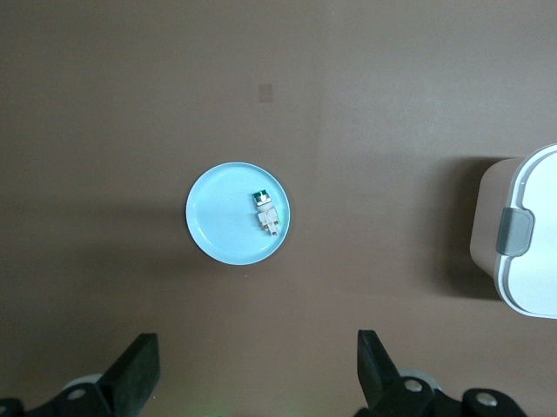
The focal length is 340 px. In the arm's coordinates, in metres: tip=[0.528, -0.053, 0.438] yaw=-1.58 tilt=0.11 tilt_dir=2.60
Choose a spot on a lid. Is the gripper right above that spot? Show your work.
Lid: pixel (526, 241)
Where the gripper would land: (289, 202)
Offset right in the image ≈ 0.319 m
Offset up in the image ≈ -0.032 m
Image right, in the arm's axes = (cos(yaw), sin(yaw)) = (cos(-1.58), sin(-1.58)) = (-0.009, -1.000)
Image up, in the arm's axes = (-sin(yaw), cos(yaw)) = (1.000, -0.009)
Move = offset right × image right + offset up × image up = 0.319 × (-0.009, -1.000) + (-0.032) × (1.000, -0.009) = (-0.035, -0.319) m
New position = tip + move = (0.528, -0.053) + (-0.035, -0.319) = (0.493, -0.372) m
Distance to move = √((-0.035)² + (-0.319)²) = 0.321 m
Lined up (within 0.02 m)? 0.321 ≥ 0.02, so no
